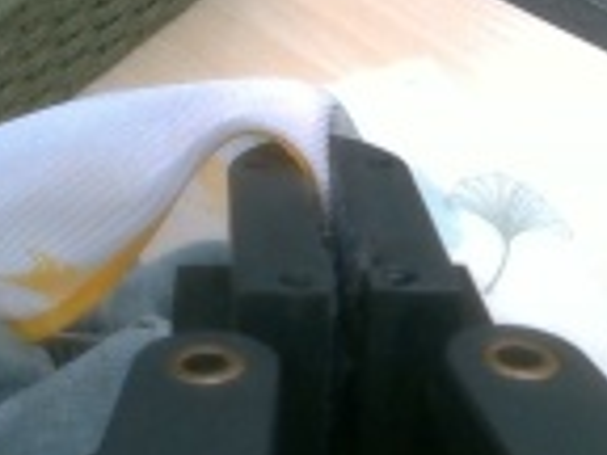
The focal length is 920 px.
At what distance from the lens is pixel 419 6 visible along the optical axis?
50.0 cm

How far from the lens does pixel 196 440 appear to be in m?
0.062

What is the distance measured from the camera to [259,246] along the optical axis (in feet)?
0.287

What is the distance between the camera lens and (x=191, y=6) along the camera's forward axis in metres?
0.471

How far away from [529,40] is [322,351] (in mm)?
445

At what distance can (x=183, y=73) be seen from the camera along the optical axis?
0.440 meters

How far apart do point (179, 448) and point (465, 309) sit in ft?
0.101

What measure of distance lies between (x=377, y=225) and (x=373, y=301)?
0.043 feet

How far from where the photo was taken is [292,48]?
0.463 metres

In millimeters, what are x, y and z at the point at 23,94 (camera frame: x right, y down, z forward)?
(-121, -57, 384)

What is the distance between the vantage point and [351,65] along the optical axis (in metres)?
0.462

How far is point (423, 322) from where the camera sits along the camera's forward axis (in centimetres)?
8.1

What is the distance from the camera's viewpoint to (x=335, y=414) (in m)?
0.086

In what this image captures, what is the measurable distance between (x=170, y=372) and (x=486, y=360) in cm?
2.4

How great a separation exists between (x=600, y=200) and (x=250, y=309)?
37.8 cm

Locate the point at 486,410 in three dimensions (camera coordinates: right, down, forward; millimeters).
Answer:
(13, 13, 67)

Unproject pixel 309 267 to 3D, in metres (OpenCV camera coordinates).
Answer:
(0.000, 0.004, 0.085)
